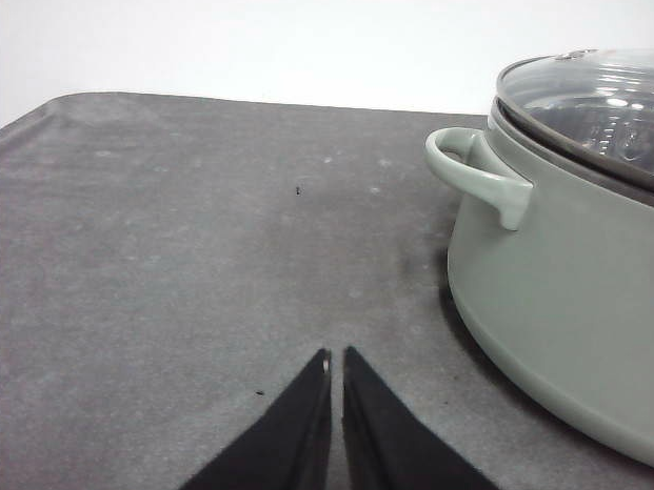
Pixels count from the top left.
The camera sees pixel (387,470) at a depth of 7.6 centimeters.
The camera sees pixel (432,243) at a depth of 40.5 centimeters.
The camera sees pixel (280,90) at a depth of 71.6 centimeters.
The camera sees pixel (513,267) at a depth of 23.0 centimeters.
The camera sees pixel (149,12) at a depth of 66.1 centimeters.
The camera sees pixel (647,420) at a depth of 19.9 centimeters.
